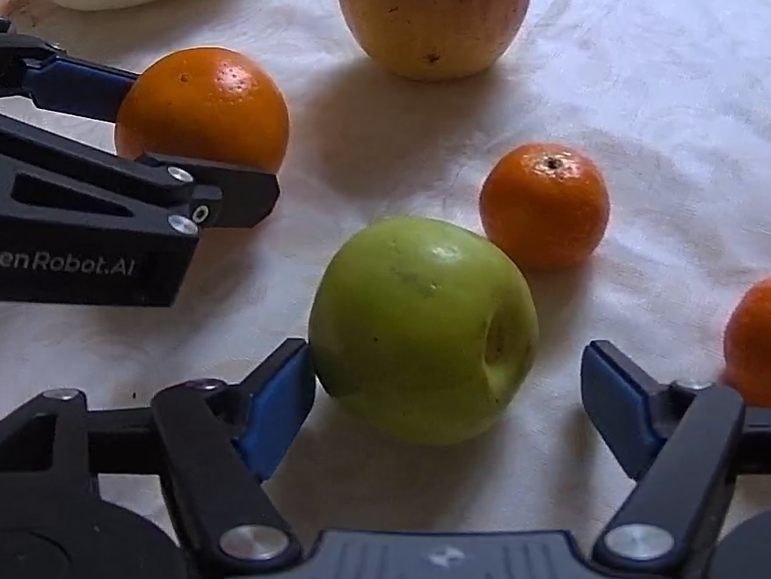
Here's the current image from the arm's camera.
- Planning a pinch grasp: is the green apple at (423, 321) narrower than the 3 cm finger gap? Write 1 for yes and 0 for no.
= 0
- Which one is deeper in the image, the white cloth at (725, 106) or the green apple at (423, 321)?
= white cloth
